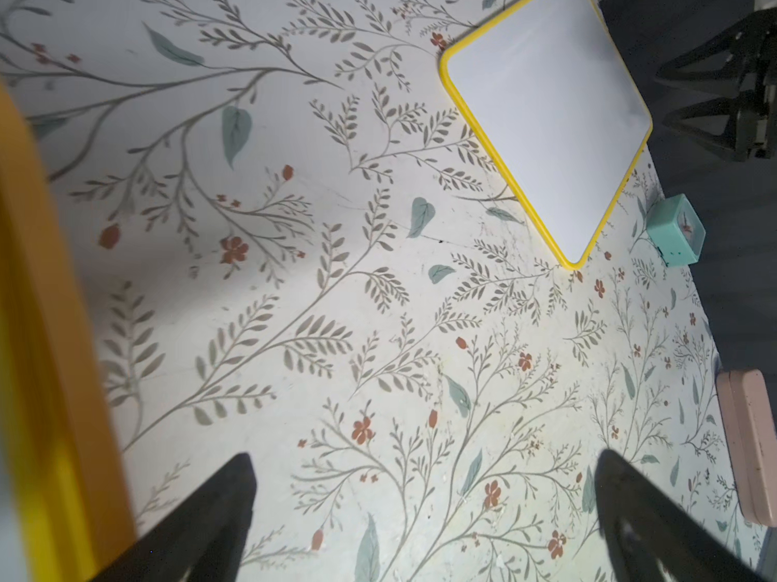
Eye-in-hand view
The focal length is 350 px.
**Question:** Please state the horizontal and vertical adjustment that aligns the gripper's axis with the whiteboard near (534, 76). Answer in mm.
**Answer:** You'd move 110 mm to the right and 93 mm up.

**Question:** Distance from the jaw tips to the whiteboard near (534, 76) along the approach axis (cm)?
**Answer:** 32.1 cm from the fingertips.

